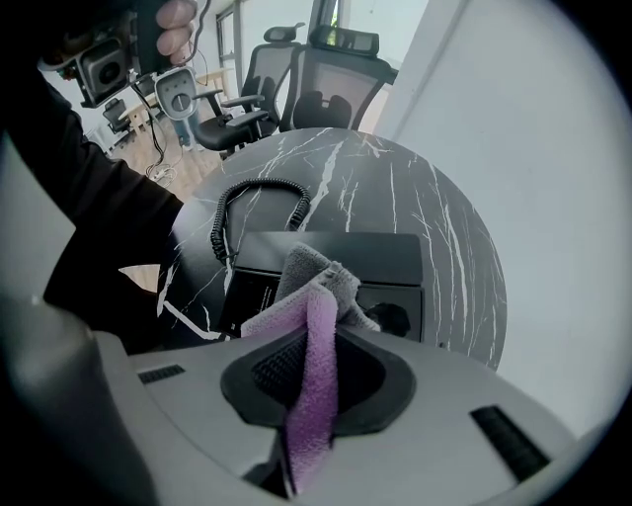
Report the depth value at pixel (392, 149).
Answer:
0.377 meters.
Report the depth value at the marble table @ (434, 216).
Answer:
0.287 meters.
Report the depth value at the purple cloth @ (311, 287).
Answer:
0.109 meters.
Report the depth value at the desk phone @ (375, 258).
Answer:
0.121 meters.
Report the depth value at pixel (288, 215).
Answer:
0.230 meters.
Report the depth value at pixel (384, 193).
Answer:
0.286 meters.
